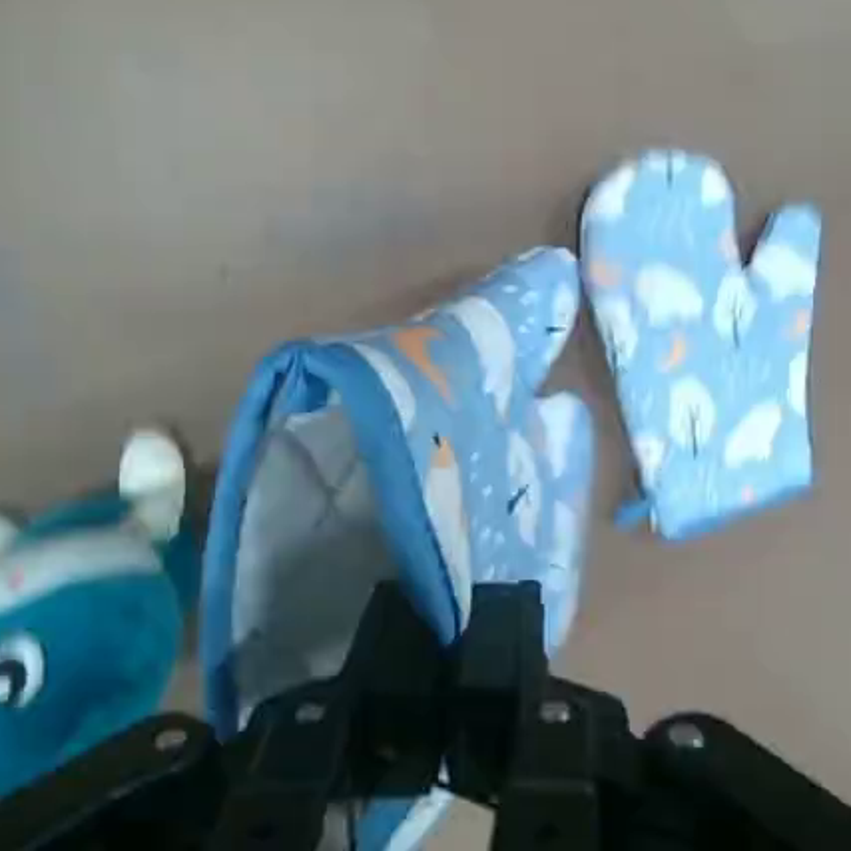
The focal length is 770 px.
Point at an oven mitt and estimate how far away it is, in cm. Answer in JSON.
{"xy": [704, 331], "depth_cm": 51.5}
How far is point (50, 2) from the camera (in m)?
0.393
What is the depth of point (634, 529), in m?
0.558
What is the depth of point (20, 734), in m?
0.291
